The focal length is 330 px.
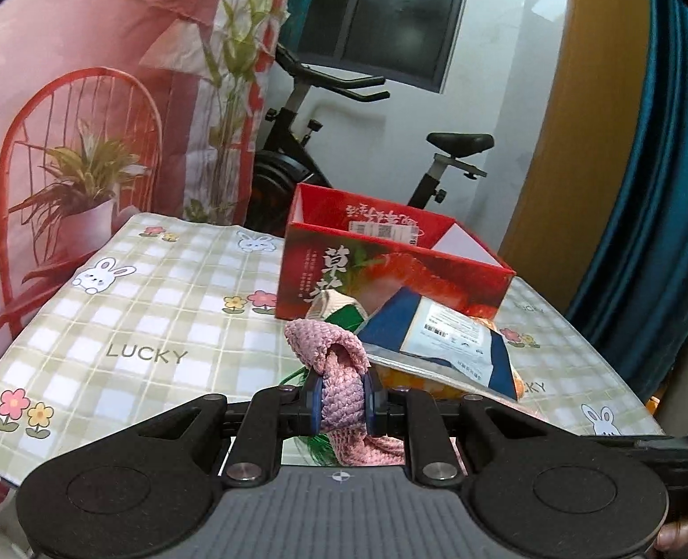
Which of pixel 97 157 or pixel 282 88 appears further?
pixel 282 88

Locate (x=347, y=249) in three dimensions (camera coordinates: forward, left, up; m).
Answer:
(0.374, -0.004, 0.034)

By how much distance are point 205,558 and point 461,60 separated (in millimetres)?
1592

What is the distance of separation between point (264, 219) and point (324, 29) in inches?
40.21

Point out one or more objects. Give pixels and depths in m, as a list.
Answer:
- table (124,313): 0.337 m
- exercise bike (291,147): 1.160 m
- open red box (392,269): 0.390 m

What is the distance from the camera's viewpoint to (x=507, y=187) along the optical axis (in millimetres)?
1071

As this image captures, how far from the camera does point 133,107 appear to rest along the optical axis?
1.540 ft

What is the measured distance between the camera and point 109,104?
16.02 inches

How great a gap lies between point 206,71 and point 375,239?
2.140 feet

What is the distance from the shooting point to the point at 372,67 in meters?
1.332

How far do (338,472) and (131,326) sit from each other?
1.183 feet

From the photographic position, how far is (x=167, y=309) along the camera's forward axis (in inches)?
14.57

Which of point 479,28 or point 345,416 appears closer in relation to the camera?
point 345,416

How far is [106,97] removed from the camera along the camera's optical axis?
390 mm

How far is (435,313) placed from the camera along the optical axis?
1.134 ft

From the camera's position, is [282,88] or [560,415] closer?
[560,415]

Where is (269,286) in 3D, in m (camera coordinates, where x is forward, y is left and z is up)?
(0.478, 0.108, -0.009)

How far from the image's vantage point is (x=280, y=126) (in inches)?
44.50
